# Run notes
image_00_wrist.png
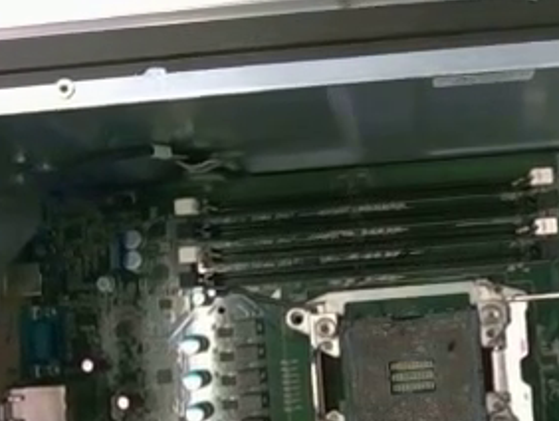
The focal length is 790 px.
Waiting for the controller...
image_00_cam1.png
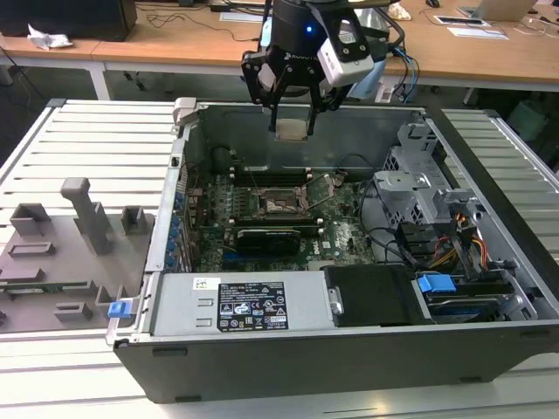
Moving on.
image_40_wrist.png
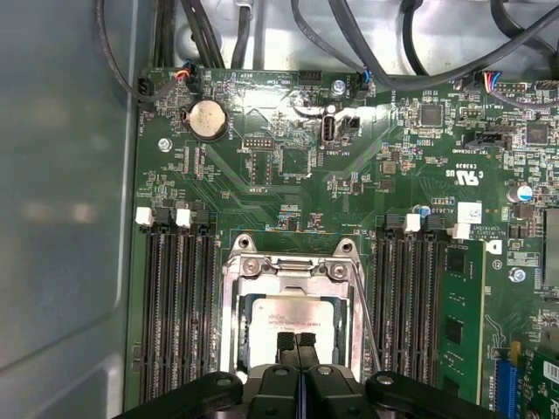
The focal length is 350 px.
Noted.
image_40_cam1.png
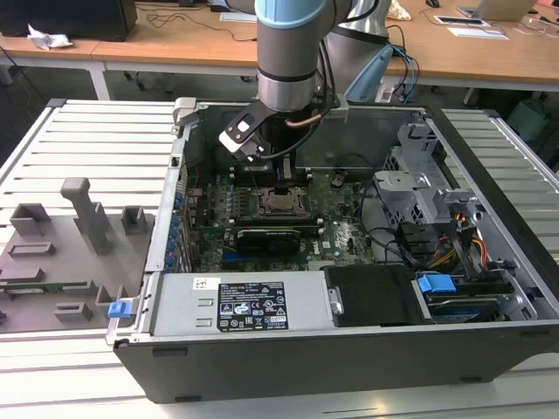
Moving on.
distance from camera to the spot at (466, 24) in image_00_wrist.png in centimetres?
Looks like 19.0 centimetres.

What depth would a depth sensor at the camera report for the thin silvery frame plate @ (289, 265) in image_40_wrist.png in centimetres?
18.3 centimetres, roughly.

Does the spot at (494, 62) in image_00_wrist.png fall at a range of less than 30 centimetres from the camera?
Yes

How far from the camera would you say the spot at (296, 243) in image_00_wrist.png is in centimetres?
Somewhere near 33.9 centimetres.

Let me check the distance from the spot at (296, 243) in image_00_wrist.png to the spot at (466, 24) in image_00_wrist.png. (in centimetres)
Around 16.4 centimetres, point to point.

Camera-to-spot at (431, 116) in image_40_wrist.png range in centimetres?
Approximately 18.9 centimetres.

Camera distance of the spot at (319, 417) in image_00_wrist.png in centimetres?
Depth: 32.4 centimetres.

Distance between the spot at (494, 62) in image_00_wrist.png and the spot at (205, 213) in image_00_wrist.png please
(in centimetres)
About 17.7 centimetres.

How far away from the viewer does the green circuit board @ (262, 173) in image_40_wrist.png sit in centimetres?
The green circuit board @ (262, 173) in image_40_wrist.png sits about 19.0 centimetres away.

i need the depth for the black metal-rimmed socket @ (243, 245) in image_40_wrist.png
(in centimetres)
18.9 centimetres from the camera.

